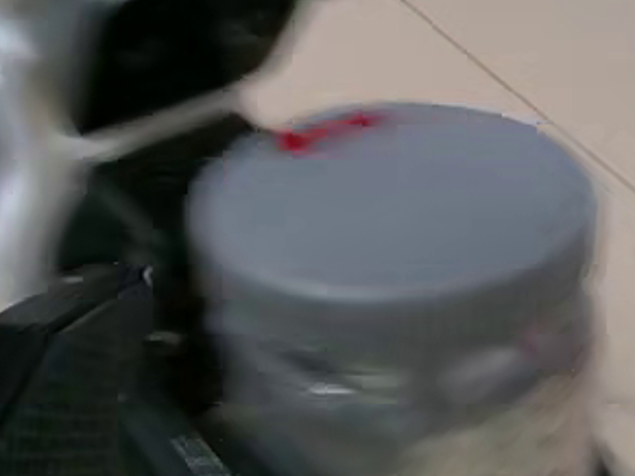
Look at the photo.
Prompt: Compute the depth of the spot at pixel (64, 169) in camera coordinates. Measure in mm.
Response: 174 millimetres

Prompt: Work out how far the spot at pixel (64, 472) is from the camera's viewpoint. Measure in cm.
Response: 7.7 centimetres

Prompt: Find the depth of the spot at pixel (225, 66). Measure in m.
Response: 0.151 metres

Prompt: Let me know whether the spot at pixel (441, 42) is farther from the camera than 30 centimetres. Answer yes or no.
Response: yes

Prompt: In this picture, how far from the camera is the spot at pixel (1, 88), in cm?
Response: 17.5 centimetres

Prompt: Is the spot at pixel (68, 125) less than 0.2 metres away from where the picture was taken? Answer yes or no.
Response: yes

